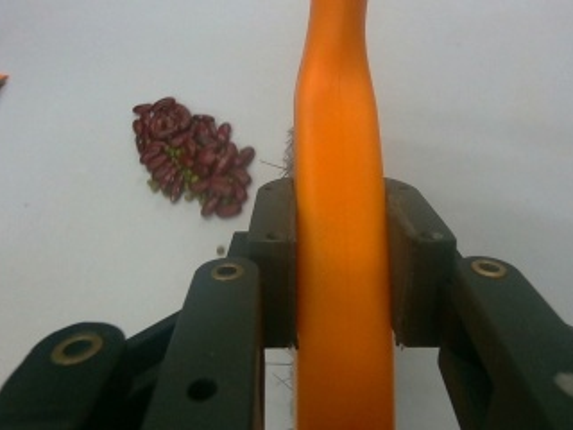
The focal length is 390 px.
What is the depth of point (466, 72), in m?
0.224
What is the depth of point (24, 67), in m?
0.339
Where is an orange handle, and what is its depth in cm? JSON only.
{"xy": [344, 362], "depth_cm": 8.0}
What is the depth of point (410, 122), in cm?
21.7
